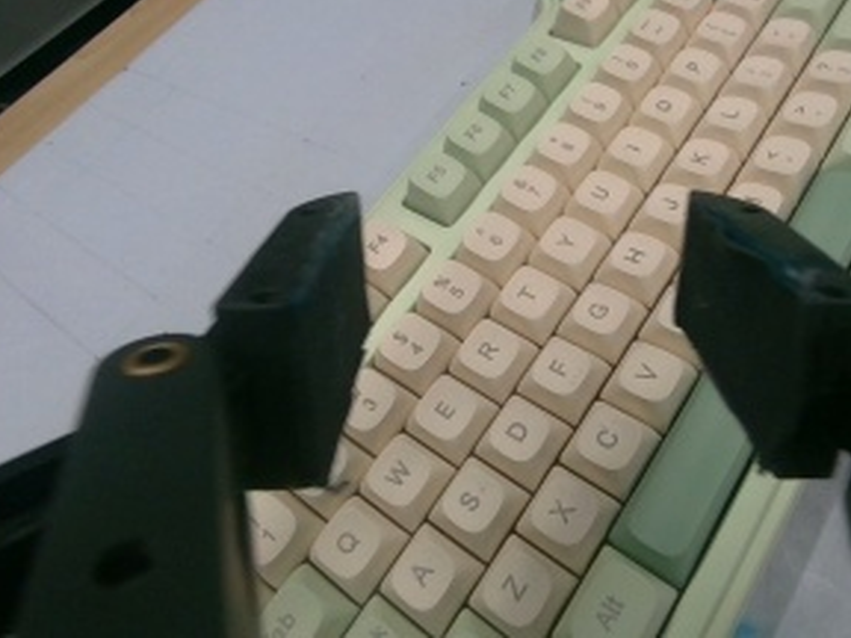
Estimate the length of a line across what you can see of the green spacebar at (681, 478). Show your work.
Physical size ≈ 1.7 cm
Endpoints: (654, 462), (725, 504)
Size in the image = √((725 − 654)² + (504 − 462)²) = 82 px
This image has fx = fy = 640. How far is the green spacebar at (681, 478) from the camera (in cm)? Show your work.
Depth = focal length × physical size ÷ size in the image = 640 × 1.7 ÷ 82 = 13.3 cm
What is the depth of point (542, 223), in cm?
18.4
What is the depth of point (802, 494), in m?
0.16
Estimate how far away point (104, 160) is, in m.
0.31
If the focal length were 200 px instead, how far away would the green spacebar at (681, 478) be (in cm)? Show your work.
Depth = focal length × physical size ÷ size in the image = 200 × 1.7 ÷ 82 = 4.1 cm
